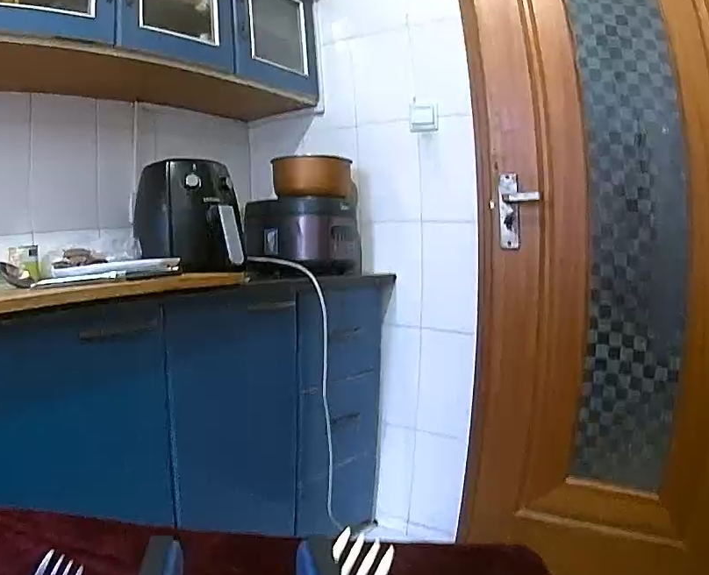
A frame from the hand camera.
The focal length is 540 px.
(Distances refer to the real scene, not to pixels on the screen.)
Measure the straight-line distance from the point at 644,90 to the point at 331,393.
Straight line: 1.11 metres.
Tell me the distance from the viewpoint to the point at 644,90.
It's about 1.10 metres away.
Could you estimate how far the point at 75,166 is from the camera?
I'd estimate 1.24 metres.
whether the point at 265,564 is farther from the viewer than the point at 332,336
no
How far away does the point at 331,393 sit from the point where this was shot?
Somewhere near 1.34 metres.
Is the point at 347,83 nearer than 1 metre to the camera or not?
no
Q: distance between the point at 347,83 and the point at 265,564?
Roughly 1.46 metres in a straight line.
